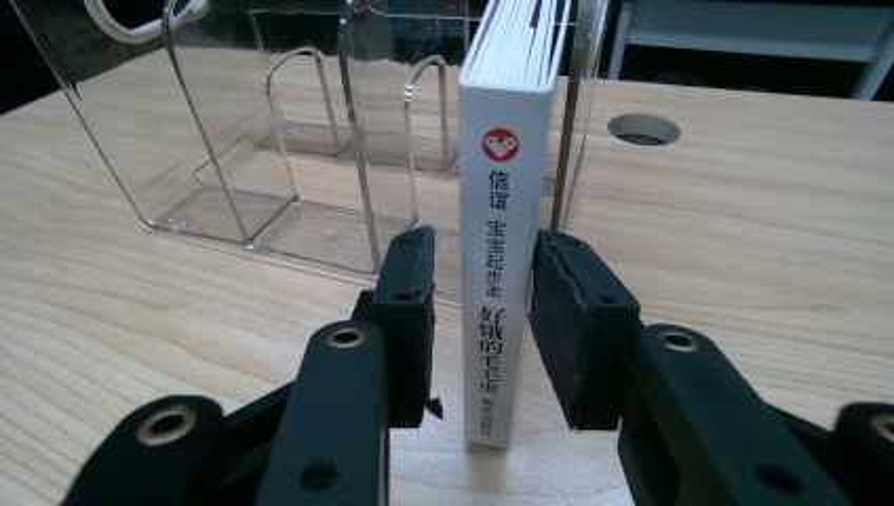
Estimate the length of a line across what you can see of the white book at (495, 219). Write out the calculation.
Physical size: about 1.5 cm
Opposite edges: (459, 215), (539, 226)
Size in the image = sqrt((539 - 459)^2 + (226 - 215)^2) = 81 px
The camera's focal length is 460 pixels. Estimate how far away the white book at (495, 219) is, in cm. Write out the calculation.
Depth = focal length * physical size / size in the image = 460 * 1.5 / 81 = 8.5 cm
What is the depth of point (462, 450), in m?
0.17
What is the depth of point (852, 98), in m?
1.41
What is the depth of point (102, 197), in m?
0.31
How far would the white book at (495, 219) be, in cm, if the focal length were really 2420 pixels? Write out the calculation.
Depth = focal length * physical size / size in the image = 2420 * 1.5 / 81 = 44.8 cm
